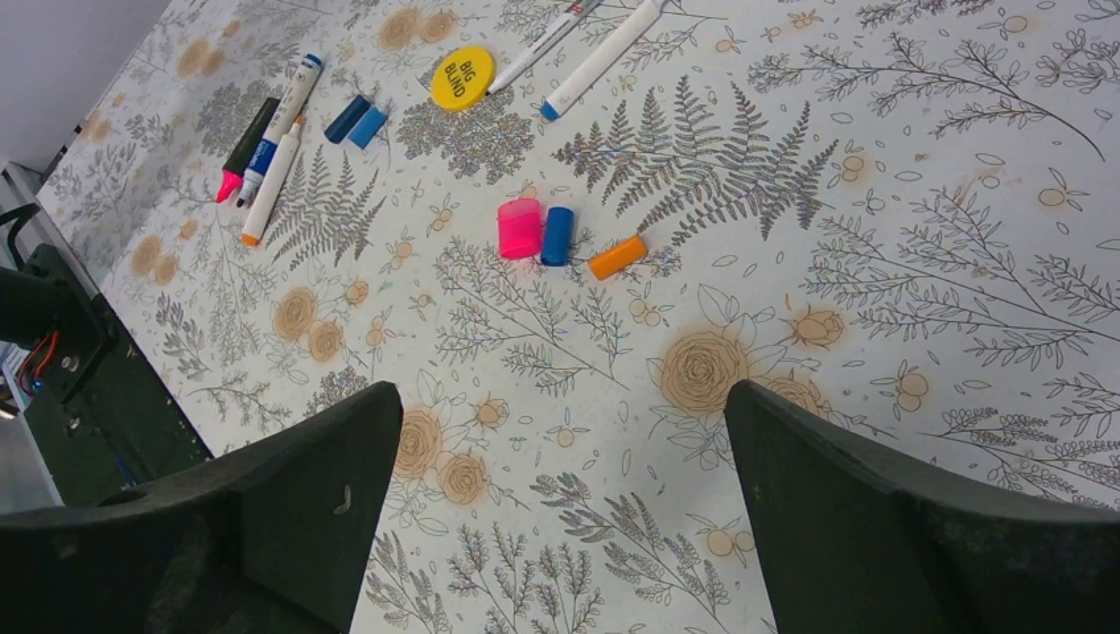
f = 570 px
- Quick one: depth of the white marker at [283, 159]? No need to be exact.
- 45 centimeters
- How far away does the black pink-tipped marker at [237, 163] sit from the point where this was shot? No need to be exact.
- 46 centimeters
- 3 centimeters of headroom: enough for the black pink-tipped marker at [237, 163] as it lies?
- yes
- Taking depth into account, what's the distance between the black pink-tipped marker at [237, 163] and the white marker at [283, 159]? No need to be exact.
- 4 centimeters
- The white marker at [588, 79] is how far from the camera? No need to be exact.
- 35 centimeters
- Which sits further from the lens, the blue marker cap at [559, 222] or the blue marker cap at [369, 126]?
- the blue marker cap at [369, 126]
